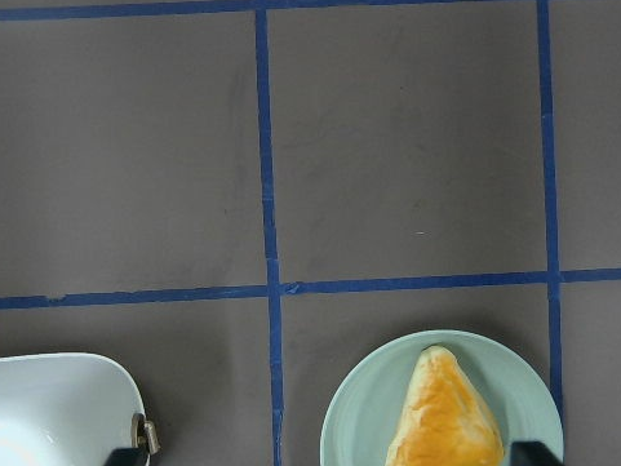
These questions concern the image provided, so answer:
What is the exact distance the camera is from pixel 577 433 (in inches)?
20.50

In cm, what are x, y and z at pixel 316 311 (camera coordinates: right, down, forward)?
(0.5, 6.7, 50.5)

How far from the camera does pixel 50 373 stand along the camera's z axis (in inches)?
16.67

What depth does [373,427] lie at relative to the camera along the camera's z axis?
1.656 ft

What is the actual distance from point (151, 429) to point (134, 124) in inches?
9.67

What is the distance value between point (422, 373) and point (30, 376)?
30.0cm

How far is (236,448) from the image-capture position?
0.503 metres

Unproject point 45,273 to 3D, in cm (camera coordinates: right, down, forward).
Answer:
(-22.1, 3.4, 49.0)

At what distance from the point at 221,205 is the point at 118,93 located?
4.98 inches

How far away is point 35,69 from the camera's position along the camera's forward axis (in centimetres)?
48.5

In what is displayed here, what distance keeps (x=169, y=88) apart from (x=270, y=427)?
0.978ft

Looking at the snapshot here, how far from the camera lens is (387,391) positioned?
505mm

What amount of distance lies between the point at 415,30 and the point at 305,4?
3.71 inches

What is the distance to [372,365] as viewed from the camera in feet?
1.634

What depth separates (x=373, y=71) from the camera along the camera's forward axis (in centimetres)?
50.3

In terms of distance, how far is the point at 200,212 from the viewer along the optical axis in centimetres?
49.7

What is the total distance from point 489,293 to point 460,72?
188 mm

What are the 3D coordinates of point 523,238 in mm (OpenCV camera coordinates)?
(180, 4, 514)
